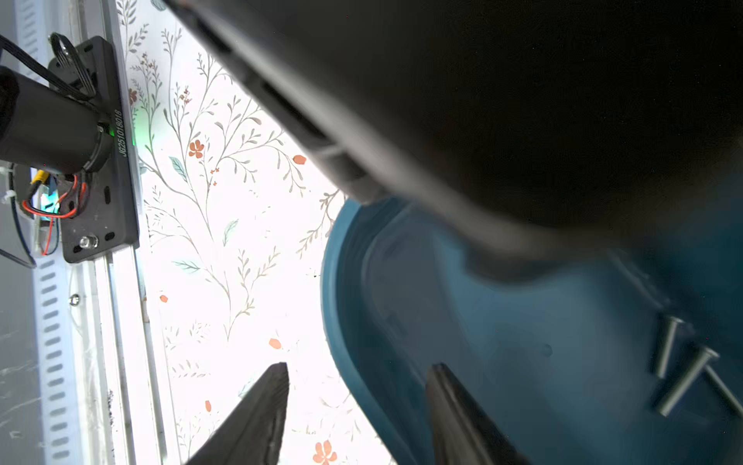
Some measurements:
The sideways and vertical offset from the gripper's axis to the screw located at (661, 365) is 16.9cm right and 4.3cm down.
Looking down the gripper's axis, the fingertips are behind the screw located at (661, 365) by 3.9cm.
